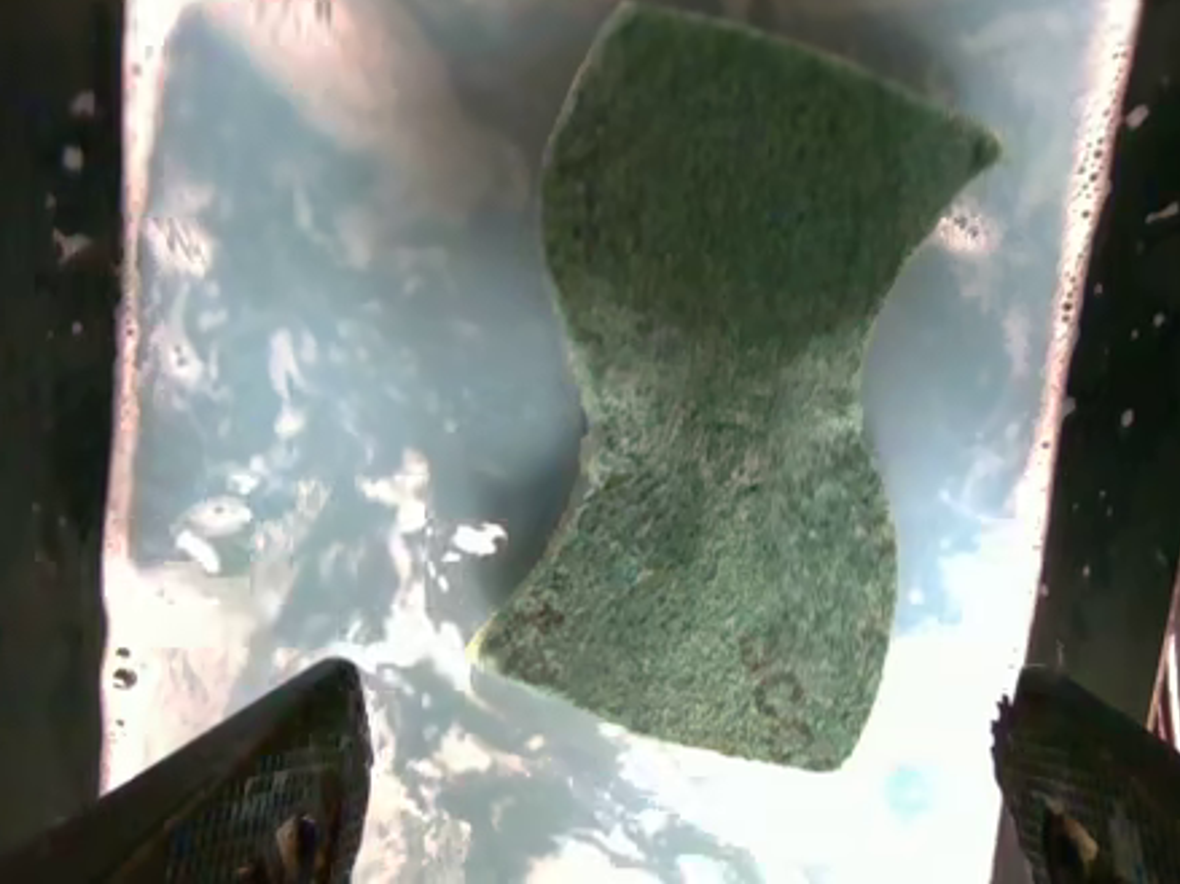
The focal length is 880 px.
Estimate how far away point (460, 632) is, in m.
0.164
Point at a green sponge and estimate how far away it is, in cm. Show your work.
Location: (753, 173)
Opposite edges: (644, 732), (794, 47)
Size in the image = sqrt((794 - 644)^2 + (732 - 47)^2) = 701 px
Actual size: about 10.9 cm
Distance from the camera = focal length * actual size / size in the image = 880 * 10.9 / 701 = 13.7 cm
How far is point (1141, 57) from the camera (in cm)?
15.5
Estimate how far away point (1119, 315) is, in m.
0.156
